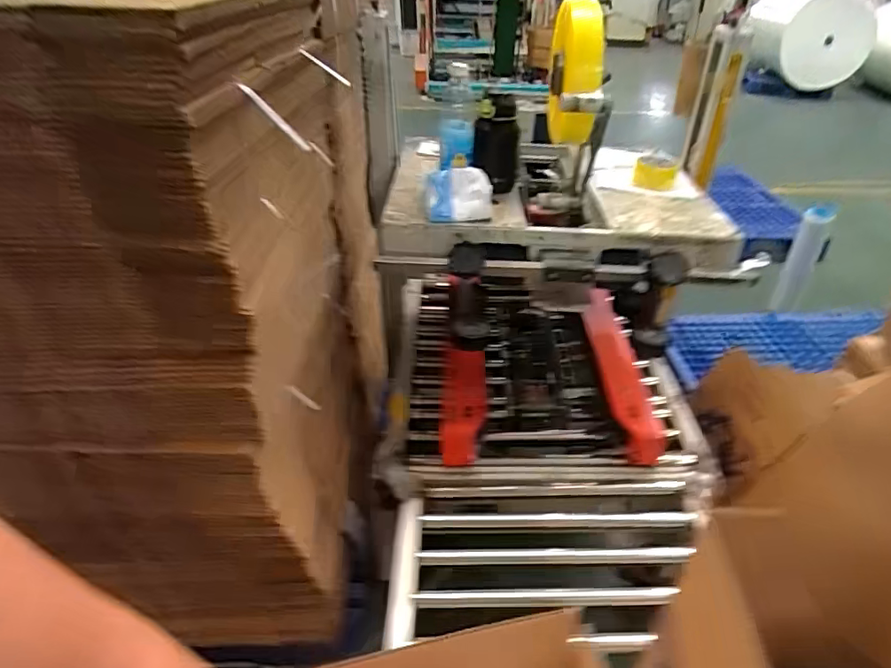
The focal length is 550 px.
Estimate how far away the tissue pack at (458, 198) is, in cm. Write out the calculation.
Endpoints: (424, 195), (492, 194)
Physical span ≈ 12.3 cm
Apparent span = sqrt((492 - 424)^2 + (195 - 194)^2) = 68 px
Distance from the camera = focal length * physical span / apparent span = 550 * 12.3 / 68 = 99.5 cm
